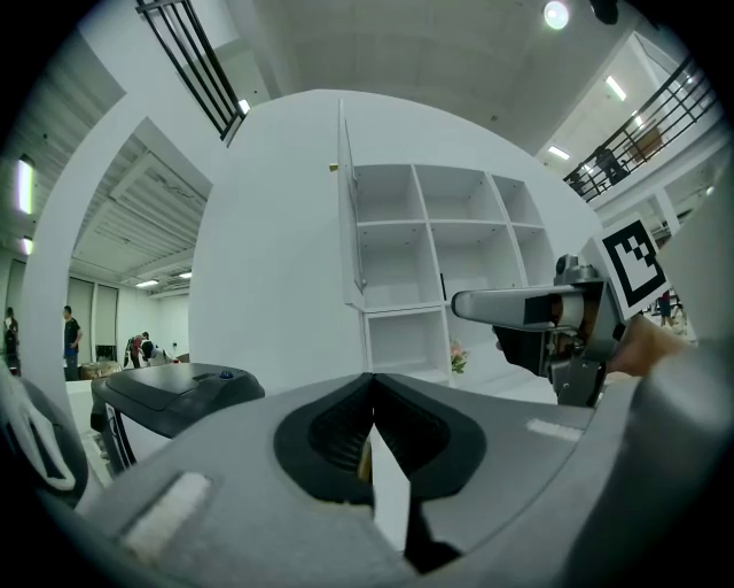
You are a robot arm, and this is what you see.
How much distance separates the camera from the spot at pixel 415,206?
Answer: Roughly 705 mm.
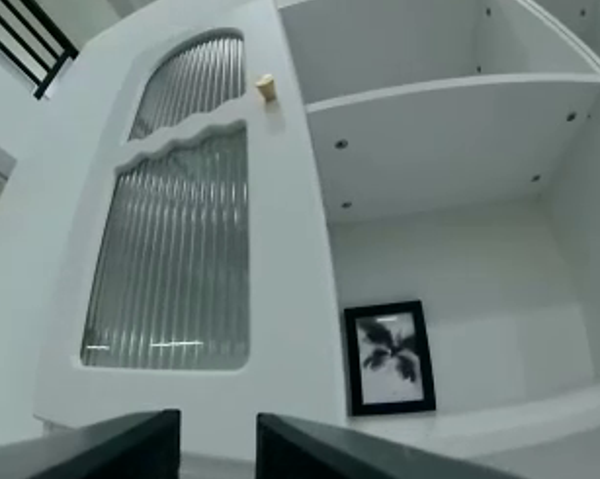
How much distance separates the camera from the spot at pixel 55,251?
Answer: Roughly 661 mm.
